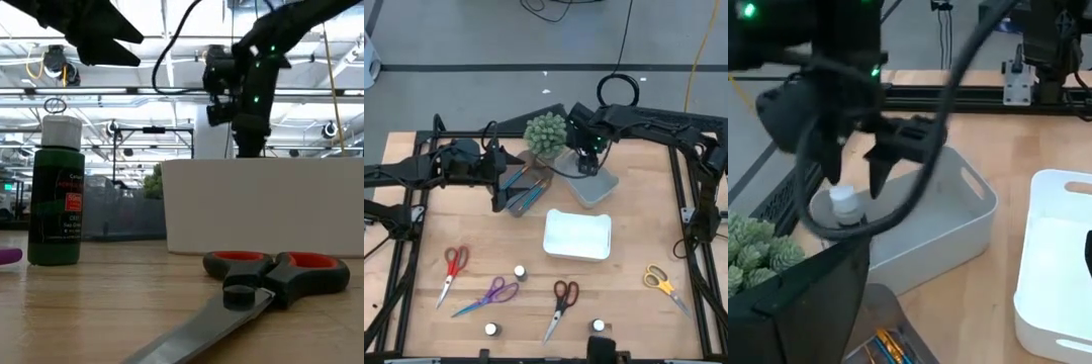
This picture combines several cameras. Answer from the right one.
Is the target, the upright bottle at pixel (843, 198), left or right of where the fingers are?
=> Left.
